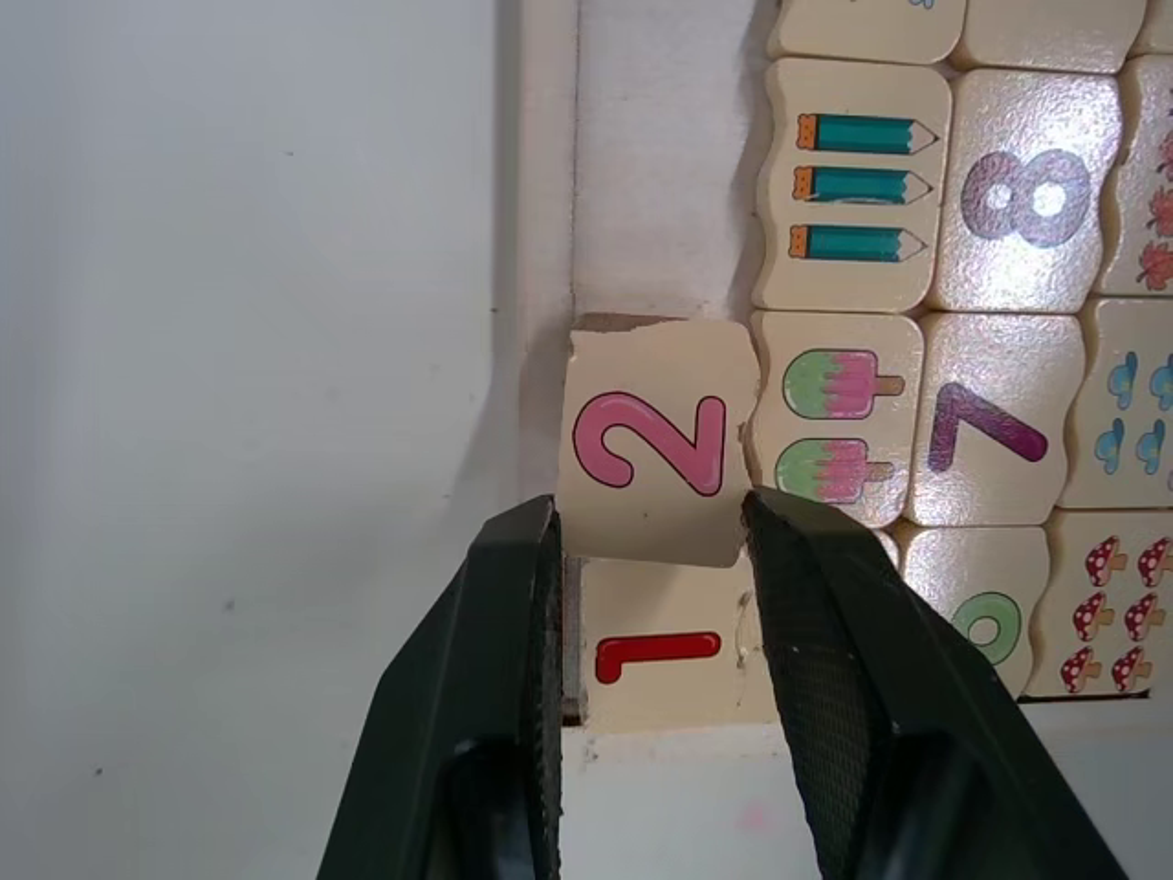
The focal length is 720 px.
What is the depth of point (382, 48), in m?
0.099
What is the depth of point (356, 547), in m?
0.114
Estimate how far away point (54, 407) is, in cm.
10.5
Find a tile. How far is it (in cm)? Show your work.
Pixel: (853, 173)
Edges: (843, 310), (860, 65)
Span in the image = sqrt((860 - 843)^2 + (310 - 65)^2) = 246 px
Actual span: about 3.5 cm
Depth = focal length * actual span / span in the image = 720 * 3.5 / 246 = 10.2 cm
